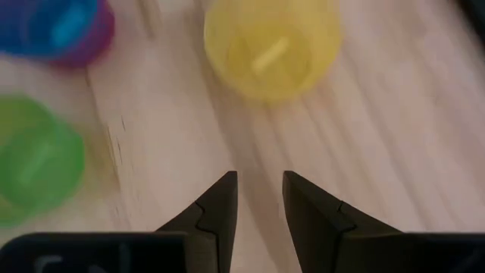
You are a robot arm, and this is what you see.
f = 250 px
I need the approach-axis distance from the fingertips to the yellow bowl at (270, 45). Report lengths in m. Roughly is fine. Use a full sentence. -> Looking down the gripper's axis, the fingertips are behind the yellow bowl at (270, 45) by 0.19 meters.
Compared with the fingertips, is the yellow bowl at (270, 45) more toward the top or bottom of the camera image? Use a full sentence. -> The yellow bowl at (270, 45) is nearer the top of the camera image than the fingertips.
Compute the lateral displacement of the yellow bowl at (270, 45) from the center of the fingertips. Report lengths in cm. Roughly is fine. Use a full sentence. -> Seen from the wrist camera, the yellow bowl at (270, 45) is offset from the fingertips by 2 centimeters to the right.
